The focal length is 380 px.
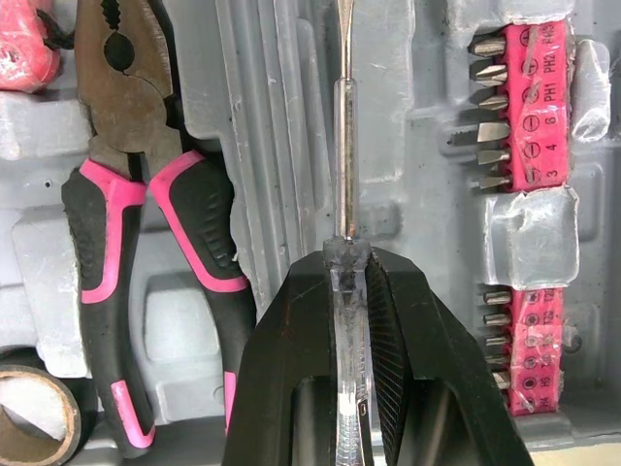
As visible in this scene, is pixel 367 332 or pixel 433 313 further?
pixel 367 332

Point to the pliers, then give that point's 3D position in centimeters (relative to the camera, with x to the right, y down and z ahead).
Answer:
[125,195], at (-5.5, -1.1, 11.1)

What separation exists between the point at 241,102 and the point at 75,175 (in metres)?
0.05

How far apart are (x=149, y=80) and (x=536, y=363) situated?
0.15 m

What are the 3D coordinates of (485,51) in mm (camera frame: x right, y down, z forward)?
(51, -53, 110)

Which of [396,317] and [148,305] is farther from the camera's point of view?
[148,305]

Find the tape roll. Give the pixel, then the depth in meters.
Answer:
(28, 407), 0.131 meters

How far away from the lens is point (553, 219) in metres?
0.12

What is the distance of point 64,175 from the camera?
0.382ft

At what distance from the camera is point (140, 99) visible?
0.11m

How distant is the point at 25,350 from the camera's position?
0.422 ft

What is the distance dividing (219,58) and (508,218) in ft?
0.33

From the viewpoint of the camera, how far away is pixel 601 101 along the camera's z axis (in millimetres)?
110

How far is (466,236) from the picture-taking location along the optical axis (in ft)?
0.41

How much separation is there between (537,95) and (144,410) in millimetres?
160

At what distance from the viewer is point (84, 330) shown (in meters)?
0.12

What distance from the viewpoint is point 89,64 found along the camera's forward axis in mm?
106

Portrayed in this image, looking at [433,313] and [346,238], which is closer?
[433,313]

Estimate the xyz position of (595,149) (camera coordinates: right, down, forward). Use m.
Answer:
(0.090, -0.027, 0.120)

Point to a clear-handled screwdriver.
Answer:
(342, 146)
